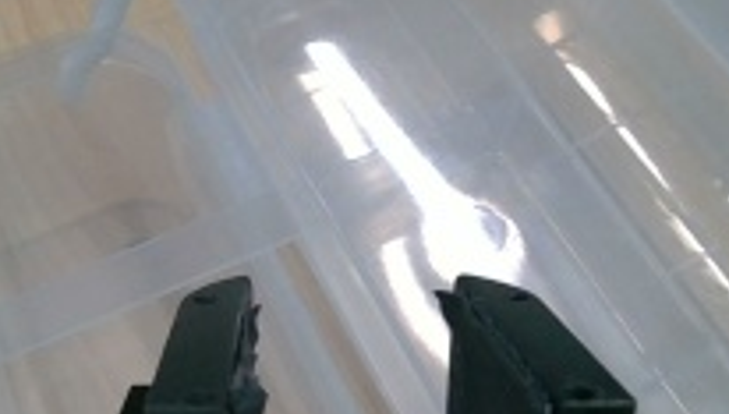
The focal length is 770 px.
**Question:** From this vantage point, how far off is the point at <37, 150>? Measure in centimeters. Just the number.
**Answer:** 37.3

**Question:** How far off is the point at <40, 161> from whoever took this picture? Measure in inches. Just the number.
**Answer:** 14.5

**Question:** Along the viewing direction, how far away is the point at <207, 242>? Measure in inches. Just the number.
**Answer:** 13.8

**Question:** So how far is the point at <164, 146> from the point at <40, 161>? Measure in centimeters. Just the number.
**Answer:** 6.1

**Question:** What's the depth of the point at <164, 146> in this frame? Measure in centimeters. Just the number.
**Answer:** 38.0

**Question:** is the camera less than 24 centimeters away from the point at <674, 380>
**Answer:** No.

